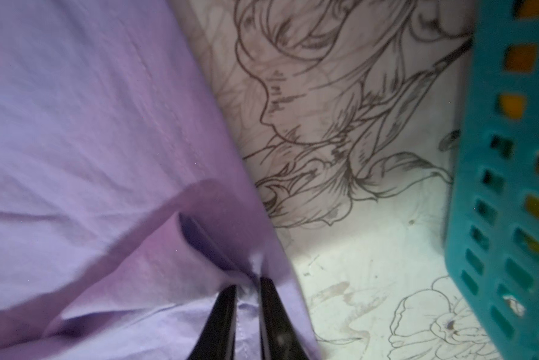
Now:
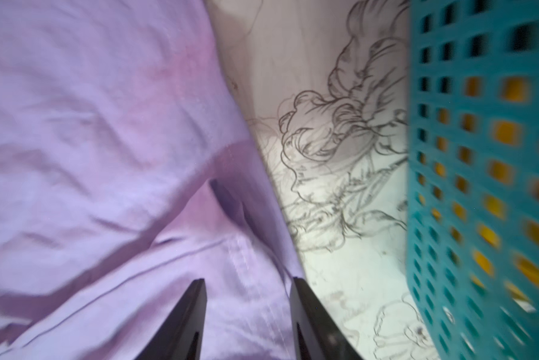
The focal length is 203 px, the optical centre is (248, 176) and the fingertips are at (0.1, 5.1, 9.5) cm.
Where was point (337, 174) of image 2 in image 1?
[341, 86]
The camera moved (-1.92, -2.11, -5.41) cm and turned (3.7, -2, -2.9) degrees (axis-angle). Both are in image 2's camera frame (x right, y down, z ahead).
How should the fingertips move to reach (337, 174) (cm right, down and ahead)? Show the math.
In image 1: (341, 86)
Lens distortion: small
Corrected for the turn = (341, 86) rotated by (-3.7, 2, 2.9) degrees = (351, 105)
Disparity in y = 105 − 174 = -69 px
Pixels from centre = 105 − 176 = -71 px
Depth = (focal length × move down − pixels from centre × move ahead) ÷ disparity = (203 × (-2.11) − (-71) × (-5.41)) ÷ (-69) = (-428.33 − 384.11) ÷ (-69) = -812.44 ÷ (-69) = 11.8 cm
Right of the camera = (x − centre x) × depth ÷ focal length = (337 − 248) × 11.8 ÷ 203 = 5.2 cm
Down from the camera = (y − centre y) × depth ÷ focal length = (174 − 176) × 11.8 ÷ 203 = -0.1 cm
Offset = (right, down, depth) − fingertips = (5.2, -0.1, 11.8) − (0.1, 5.1, 9.5) = (5.1, -5.2, 2.3) cm
If I closed now, would that point be between the fingertips? no
